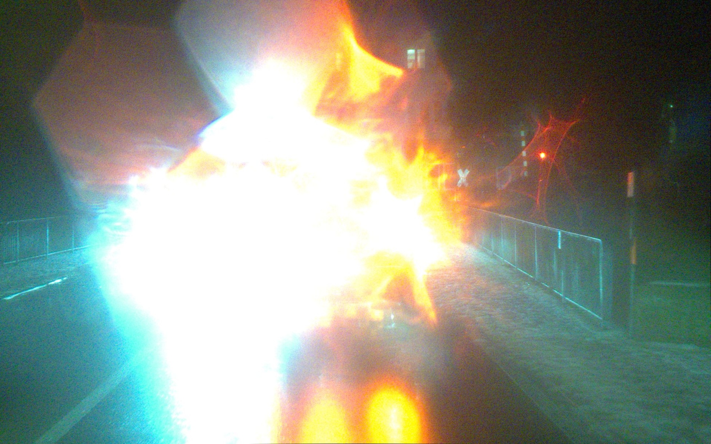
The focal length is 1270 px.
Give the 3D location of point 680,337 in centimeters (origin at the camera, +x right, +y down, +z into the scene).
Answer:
(305, 111, 1182)

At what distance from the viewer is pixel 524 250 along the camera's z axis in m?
21.8

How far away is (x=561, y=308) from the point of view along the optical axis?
50.8 ft

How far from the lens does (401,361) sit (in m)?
11.3

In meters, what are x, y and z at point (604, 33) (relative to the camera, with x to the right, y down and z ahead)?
(6.25, -4.53, 31.46)

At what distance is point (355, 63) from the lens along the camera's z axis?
73.4 m

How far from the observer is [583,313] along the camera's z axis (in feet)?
49.5

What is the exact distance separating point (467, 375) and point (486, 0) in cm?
2593

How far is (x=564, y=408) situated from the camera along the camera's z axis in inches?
351

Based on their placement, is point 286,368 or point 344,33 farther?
point 344,33

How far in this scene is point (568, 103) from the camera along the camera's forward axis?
38357mm

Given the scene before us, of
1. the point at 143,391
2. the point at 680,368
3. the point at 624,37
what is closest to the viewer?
the point at 143,391

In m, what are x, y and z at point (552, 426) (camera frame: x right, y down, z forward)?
(1.28, 1.34, 8.18)

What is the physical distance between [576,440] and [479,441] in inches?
23.4

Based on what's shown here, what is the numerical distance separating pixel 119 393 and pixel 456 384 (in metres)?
2.62

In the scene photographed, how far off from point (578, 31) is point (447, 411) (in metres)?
26.5

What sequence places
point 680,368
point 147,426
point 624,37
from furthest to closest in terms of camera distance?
point 624,37
point 680,368
point 147,426

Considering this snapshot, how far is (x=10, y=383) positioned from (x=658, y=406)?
517 cm

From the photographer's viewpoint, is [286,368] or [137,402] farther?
[286,368]

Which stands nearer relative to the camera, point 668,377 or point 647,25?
point 668,377

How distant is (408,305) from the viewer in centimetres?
1335

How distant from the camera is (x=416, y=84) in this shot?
238ft

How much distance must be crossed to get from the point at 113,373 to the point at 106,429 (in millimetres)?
2410
